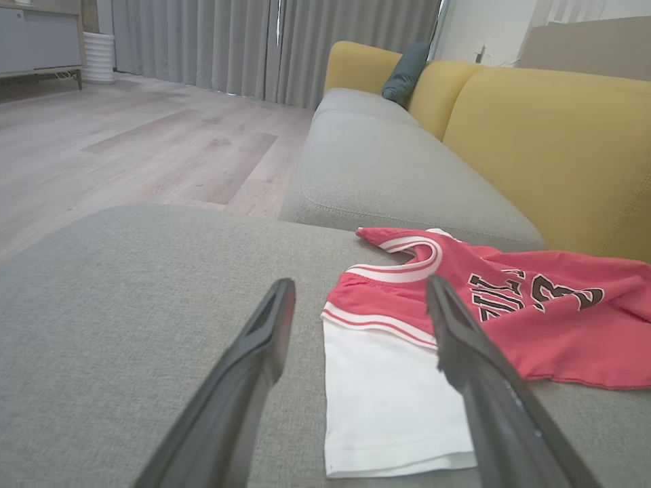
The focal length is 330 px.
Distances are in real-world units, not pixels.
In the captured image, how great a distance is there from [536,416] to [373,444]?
0.535 feet

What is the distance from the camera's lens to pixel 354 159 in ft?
2.629

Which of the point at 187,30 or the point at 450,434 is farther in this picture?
the point at 187,30

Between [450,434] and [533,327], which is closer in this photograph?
[450,434]

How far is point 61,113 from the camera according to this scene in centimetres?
196.9

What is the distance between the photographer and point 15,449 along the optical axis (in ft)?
0.574

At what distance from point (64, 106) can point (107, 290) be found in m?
2.433

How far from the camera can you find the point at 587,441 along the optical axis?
8.06 inches

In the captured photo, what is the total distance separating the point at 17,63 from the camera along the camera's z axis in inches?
78.44

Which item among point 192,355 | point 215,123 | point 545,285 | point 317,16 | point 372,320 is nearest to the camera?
point 192,355

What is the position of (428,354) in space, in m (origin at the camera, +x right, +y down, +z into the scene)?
(0.080, 0.086, 0.247)

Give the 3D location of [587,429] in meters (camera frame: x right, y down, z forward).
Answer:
(0.191, 0.136, 0.213)

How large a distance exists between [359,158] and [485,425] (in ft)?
2.610

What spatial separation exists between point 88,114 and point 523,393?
2542 millimetres

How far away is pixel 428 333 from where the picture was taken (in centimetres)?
26.4

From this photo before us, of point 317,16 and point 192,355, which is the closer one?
point 192,355

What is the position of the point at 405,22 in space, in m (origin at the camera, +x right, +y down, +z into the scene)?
(0.770, -2.147, 3.186)

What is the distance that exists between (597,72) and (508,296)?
1.206 m

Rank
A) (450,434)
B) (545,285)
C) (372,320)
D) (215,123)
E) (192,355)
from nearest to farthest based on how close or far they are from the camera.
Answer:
(450,434)
(192,355)
(372,320)
(545,285)
(215,123)

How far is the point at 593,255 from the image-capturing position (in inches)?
23.61

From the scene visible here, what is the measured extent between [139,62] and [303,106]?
5.464ft

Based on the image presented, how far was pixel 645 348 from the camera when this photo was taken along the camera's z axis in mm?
276

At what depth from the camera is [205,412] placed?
6.2cm
